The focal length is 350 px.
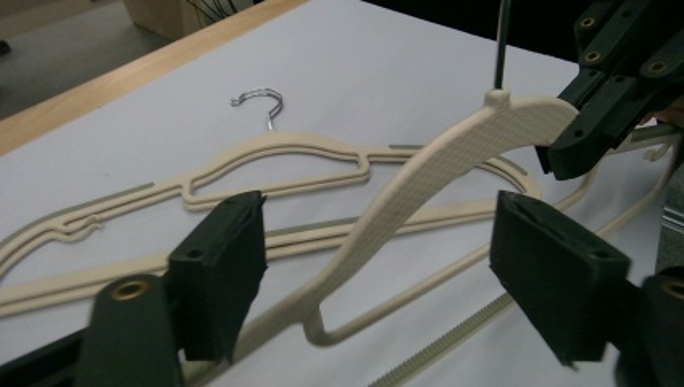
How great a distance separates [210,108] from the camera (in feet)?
1.20

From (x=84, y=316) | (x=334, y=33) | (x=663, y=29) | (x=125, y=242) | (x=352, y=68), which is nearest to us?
(x=663, y=29)

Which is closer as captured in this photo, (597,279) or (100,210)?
(597,279)

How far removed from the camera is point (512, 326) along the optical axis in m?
0.22

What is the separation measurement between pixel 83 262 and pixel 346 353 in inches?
7.77

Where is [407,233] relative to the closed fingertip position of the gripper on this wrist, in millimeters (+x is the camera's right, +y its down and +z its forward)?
(39, 22, 153)

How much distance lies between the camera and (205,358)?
0.07 meters

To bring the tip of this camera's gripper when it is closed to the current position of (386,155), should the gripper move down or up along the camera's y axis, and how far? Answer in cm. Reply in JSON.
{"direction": "up", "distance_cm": 4.1}

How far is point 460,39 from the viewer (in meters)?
0.47

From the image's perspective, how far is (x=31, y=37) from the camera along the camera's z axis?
1697 mm

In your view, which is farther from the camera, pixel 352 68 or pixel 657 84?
pixel 352 68

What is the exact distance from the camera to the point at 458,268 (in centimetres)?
24.3

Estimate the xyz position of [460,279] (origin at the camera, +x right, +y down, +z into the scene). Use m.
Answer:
(0.082, 0.060, 0.242)

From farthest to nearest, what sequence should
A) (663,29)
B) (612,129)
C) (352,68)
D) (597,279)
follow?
(352,68) → (663,29) → (612,129) → (597,279)

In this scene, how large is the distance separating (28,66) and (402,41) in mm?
1853

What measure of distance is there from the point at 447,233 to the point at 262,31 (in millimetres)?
379

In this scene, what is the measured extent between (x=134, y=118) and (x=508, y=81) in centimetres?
41.0

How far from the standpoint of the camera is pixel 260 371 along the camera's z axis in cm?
20.3

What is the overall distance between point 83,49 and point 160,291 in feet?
6.89

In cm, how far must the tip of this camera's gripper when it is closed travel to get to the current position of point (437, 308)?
14.3

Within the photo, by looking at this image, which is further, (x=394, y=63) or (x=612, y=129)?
(x=394, y=63)

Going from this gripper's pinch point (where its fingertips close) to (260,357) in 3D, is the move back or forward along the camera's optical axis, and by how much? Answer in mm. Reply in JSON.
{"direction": "forward", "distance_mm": 95}

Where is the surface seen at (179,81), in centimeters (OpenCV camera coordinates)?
(-18.6, -12.8, 39.8)

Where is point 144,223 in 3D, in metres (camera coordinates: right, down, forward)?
(-0.154, 0.023, 0.270)

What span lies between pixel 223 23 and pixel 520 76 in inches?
16.94

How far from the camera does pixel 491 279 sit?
24.2 cm

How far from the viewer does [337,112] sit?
0.36 meters
